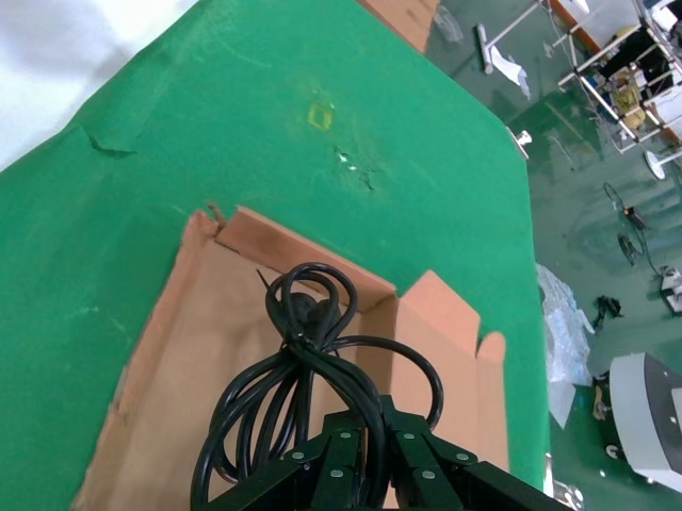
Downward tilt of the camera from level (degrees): 48°
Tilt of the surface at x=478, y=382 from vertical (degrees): 87°
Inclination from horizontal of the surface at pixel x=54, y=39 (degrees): 0°
